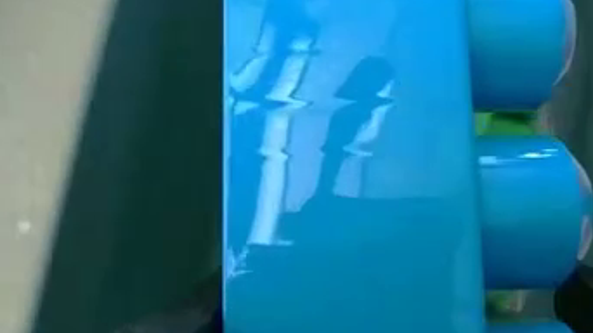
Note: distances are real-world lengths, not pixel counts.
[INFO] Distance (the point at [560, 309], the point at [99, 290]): 4.3 in.
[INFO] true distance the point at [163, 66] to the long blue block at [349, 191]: 4.0 in.
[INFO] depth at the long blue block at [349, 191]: 3.0 in.
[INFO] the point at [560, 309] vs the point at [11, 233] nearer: The point at [560, 309].
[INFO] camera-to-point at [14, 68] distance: 49.8 in.
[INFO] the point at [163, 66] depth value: 6.4 in.
